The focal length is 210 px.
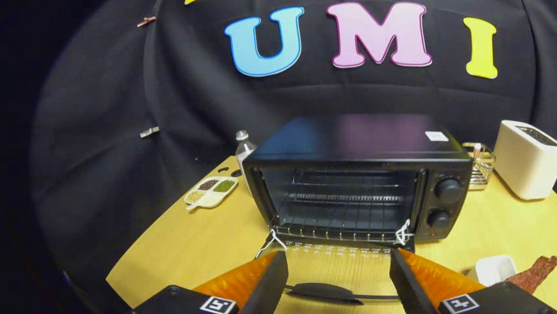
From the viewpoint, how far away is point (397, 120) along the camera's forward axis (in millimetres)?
355

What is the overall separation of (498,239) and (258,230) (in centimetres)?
48.1

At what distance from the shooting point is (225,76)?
820mm

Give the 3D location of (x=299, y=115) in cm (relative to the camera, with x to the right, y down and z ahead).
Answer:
(7.4, -18.2, 80.4)

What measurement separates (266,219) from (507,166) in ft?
1.96

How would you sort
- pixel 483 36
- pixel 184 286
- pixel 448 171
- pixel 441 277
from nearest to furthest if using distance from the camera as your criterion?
pixel 441 277 → pixel 448 171 → pixel 184 286 → pixel 483 36

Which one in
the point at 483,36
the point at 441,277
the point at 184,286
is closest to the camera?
the point at 441,277

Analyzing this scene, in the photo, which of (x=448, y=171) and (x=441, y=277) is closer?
(x=441, y=277)

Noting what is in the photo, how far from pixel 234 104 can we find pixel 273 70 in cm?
22.6

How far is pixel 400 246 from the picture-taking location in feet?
0.86

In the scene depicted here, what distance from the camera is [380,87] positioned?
64.1cm

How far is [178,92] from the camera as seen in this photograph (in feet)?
2.94

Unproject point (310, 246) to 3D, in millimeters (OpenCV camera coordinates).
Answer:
(49, 181, 344)

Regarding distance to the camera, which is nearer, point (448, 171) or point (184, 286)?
point (448, 171)

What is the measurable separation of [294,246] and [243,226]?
0.466 feet

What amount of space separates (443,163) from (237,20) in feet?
2.94

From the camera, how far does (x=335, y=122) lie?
15.75 inches

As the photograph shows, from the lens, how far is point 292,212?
41.0cm

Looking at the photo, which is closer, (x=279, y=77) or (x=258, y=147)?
(x=258, y=147)

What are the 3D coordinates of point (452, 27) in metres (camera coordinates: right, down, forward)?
(0.539, -0.549, 0.419)

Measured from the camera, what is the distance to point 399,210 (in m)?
0.33

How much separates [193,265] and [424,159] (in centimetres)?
46.6

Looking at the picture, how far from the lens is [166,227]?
0.52 m
